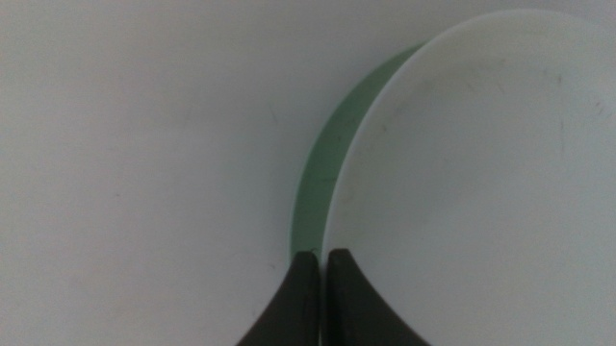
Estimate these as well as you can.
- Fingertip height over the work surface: 7.1 cm
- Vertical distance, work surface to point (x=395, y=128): 2.8 cm
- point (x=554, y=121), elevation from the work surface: 3.4 cm
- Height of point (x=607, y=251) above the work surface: 2.9 cm
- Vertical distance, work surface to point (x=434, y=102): 3.0 cm
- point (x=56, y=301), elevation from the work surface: 0.0 cm
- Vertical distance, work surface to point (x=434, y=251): 2.4 cm
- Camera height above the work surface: 18.8 cm
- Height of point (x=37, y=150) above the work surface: 0.0 cm
